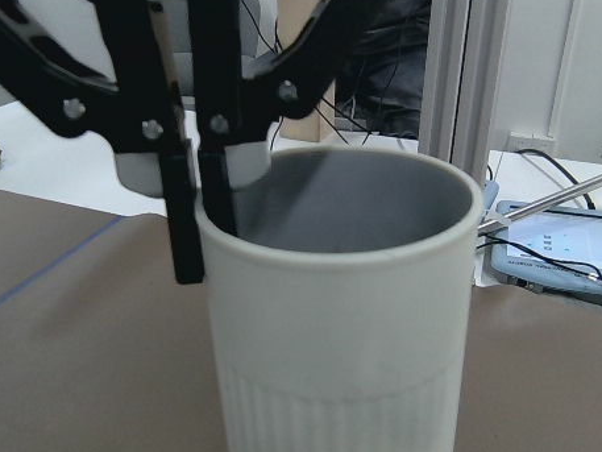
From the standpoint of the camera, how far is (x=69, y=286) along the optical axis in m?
0.623

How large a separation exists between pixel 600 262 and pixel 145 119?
2.541 feet

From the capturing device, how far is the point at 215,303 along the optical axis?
0.614 feet

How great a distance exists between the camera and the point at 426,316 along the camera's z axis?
172mm

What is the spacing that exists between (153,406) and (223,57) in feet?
1.241

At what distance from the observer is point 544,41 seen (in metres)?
2.232

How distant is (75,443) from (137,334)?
0.128m

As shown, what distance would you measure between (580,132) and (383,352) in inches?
96.27

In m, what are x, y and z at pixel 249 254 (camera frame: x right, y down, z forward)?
(-0.014, 0.008, 0.165)

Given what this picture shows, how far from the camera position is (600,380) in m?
0.497

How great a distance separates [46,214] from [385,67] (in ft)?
3.264

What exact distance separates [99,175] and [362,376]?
3.449 ft

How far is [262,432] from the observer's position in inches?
7.56

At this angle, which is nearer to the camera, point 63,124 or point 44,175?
point 63,124

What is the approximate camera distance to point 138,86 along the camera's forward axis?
164 millimetres

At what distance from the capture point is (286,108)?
170 mm

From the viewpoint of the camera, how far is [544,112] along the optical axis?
7.705ft

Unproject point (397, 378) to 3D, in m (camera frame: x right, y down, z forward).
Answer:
(0.028, 0.044, 0.176)

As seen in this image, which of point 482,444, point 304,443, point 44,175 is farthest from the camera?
point 44,175

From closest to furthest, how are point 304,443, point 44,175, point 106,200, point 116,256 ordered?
1. point 304,443
2. point 116,256
3. point 106,200
4. point 44,175

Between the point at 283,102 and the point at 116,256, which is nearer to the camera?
the point at 283,102

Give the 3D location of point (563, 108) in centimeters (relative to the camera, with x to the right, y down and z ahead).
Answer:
(100.7, -45.1, 232.0)
